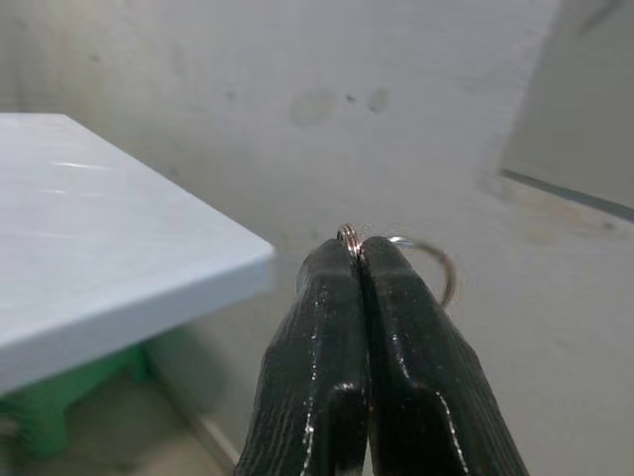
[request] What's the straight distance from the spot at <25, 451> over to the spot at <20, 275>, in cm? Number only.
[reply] 79
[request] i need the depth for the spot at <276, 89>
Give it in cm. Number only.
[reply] 54
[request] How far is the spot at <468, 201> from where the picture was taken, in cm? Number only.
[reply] 38
